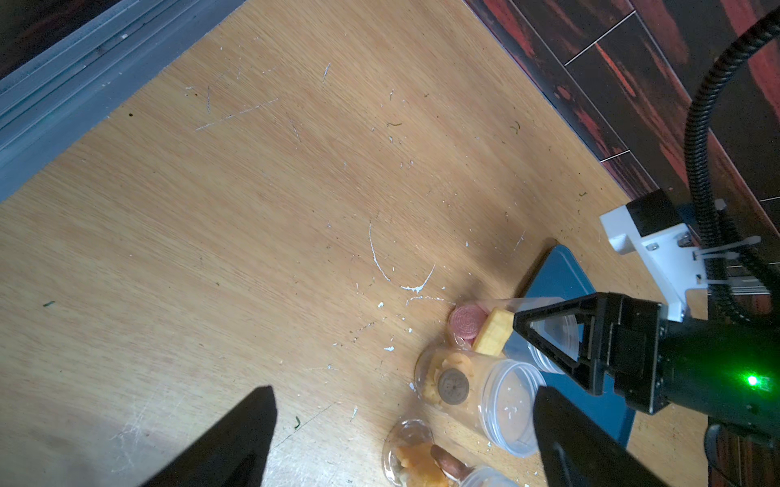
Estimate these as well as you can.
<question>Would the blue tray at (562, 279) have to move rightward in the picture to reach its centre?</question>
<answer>no</answer>
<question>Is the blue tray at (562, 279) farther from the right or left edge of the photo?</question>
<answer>left</answer>
